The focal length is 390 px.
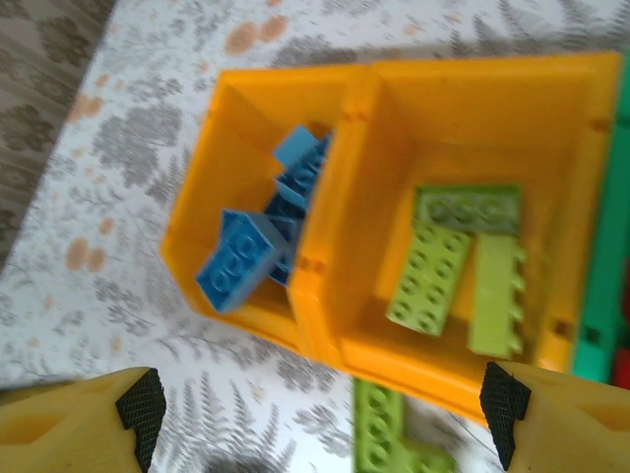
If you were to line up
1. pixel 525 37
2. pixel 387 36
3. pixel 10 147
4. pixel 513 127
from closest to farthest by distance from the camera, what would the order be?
pixel 513 127
pixel 525 37
pixel 387 36
pixel 10 147

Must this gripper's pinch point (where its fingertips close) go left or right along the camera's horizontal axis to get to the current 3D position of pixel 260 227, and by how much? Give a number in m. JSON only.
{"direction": "left", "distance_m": 0.037}

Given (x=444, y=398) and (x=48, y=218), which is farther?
(x=48, y=218)

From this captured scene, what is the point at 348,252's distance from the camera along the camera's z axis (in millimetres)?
218

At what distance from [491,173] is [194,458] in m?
0.309

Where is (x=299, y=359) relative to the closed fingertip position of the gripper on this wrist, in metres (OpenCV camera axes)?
(-0.015, 0.055, 0.190)

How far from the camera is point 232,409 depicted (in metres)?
0.299

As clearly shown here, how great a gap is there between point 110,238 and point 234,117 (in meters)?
0.231

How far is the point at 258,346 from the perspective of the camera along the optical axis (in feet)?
0.991

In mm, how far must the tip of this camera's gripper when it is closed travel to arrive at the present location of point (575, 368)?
110

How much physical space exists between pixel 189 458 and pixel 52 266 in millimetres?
302

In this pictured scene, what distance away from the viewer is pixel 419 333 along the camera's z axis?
9.38 inches

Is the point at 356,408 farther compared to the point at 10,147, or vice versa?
the point at 10,147

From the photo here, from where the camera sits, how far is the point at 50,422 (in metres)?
0.070

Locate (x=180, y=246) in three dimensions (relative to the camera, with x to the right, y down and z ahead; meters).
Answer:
(-0.096, 0.007, 0.269)

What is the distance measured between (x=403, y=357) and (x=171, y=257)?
0.166 metres

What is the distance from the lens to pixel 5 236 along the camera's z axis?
55.7 centimetres

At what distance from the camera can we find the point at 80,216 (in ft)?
1.502

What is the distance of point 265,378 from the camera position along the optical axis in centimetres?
29.2

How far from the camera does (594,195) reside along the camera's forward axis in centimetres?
15.6

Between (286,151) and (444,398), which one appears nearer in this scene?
(444,398)

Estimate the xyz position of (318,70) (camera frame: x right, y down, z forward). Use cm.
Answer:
(0.0, -10.4, 24.1)

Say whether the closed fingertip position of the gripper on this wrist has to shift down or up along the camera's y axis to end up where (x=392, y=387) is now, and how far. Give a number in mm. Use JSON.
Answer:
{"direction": "down", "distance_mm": 50}

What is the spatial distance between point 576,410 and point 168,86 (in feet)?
1.568

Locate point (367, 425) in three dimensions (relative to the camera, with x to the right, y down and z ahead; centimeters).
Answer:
(3.1, 11.8, 23.8)

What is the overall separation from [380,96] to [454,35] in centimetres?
12.3

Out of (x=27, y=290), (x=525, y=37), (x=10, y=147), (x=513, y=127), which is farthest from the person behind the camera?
(x=10, y=147)
